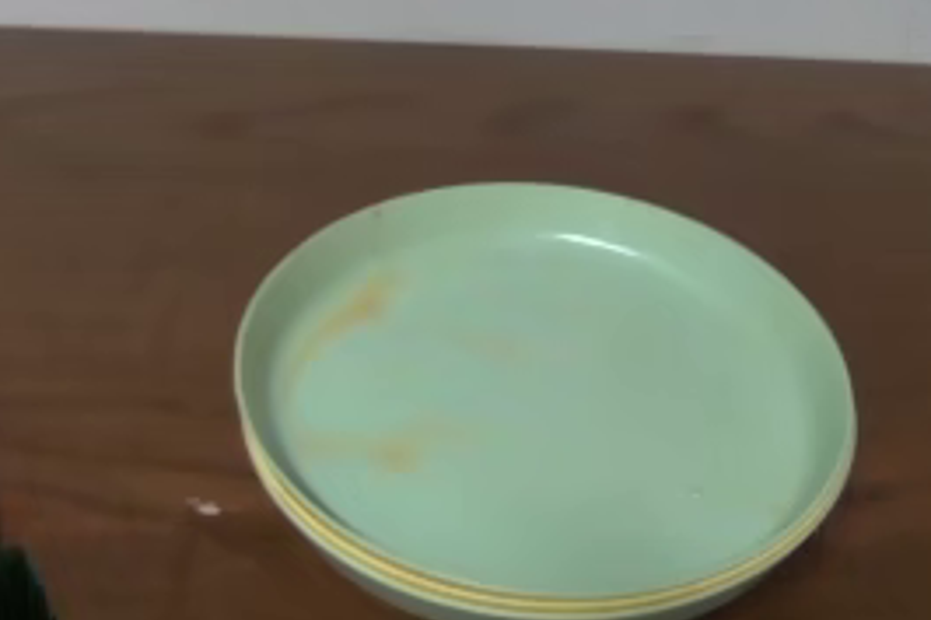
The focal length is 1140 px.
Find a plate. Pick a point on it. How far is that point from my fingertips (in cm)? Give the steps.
Where the fingertips would meet: pixel (579, 619), depth: about 9.5 cm
Plate: pixel (540, 380), depth: about 35.9 cm
Ahead = object depth - fingertip depth = 35.9 - 9.5 = 26.4 cm
Right of the fingertips: about -1.3 cm
Down from the fingertips: about 2.1 cm
Distance = sqrt(ahead^2 + right^2 + down^2) = sqrt(26.4^2 + (-1.3)^2 + 2.1^2) = 26.5 cm
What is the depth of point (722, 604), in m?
0.298
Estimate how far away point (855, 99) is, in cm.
57.0
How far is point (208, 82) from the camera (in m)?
0.545
